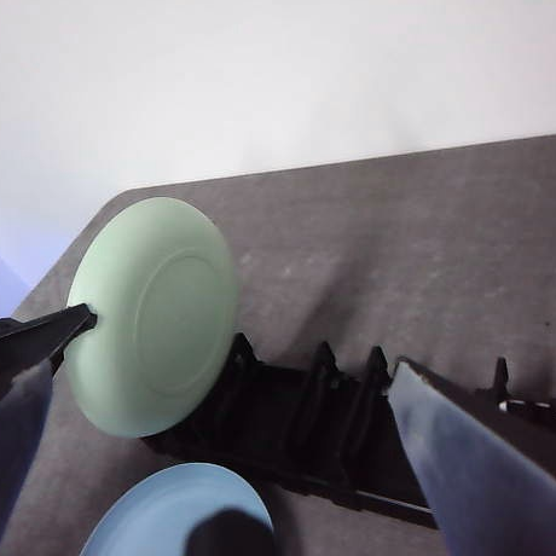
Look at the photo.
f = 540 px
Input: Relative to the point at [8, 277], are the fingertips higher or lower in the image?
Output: lower
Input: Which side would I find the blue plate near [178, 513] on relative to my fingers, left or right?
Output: left
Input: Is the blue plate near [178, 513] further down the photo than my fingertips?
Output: yes
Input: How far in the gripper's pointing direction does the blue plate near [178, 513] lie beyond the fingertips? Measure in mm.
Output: 283 mm
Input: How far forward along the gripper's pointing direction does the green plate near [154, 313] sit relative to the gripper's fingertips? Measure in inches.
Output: 10.3 in
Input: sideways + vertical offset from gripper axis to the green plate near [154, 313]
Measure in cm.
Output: left: 5.3 cm, down: 11.5 cm
